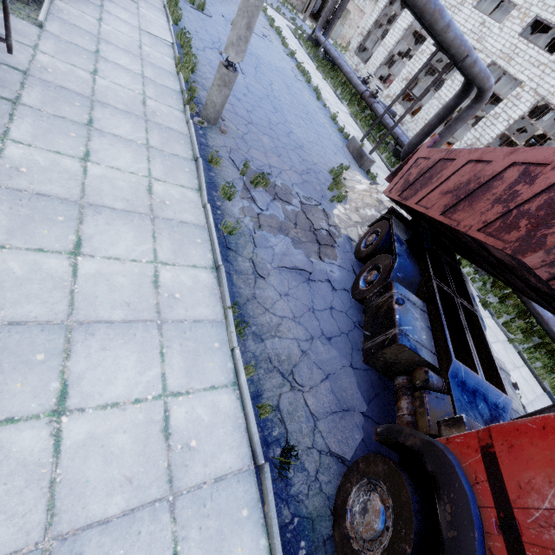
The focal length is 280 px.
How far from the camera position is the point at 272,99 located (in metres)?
11.8

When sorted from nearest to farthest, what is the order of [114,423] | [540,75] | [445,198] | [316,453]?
1. [114,423]
2. [316,453]
3. [445,198]
4. [540,75]

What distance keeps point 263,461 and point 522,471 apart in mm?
2561

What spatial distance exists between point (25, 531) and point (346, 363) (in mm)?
4553

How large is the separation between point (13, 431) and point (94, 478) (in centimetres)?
85

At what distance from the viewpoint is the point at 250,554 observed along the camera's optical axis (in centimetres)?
297

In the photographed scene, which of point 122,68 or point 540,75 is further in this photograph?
point 540,75

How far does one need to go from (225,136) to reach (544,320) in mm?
14555

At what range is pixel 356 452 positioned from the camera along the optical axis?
439 cm

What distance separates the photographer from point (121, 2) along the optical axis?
9023 mm

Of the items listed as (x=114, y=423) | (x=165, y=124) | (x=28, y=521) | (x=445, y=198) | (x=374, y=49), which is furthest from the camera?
(x=374, y=49)

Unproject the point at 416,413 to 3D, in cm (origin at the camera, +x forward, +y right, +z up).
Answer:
(384, 193, -188)

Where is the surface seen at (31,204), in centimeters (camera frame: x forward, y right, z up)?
(379, -336, 100)

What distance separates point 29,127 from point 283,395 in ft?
19.2

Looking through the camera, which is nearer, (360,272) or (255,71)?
(360,272)

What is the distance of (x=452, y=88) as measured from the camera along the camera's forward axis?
19.8 metres

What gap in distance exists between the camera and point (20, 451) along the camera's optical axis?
2504 mm

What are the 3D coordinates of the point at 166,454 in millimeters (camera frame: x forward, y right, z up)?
(3035, -1219, -1940)

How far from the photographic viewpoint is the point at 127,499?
2688 mm

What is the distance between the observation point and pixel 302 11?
39.4 m

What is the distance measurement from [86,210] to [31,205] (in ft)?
2.03

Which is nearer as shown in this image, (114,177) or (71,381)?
(71,381)

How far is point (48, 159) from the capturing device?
4.33 metres
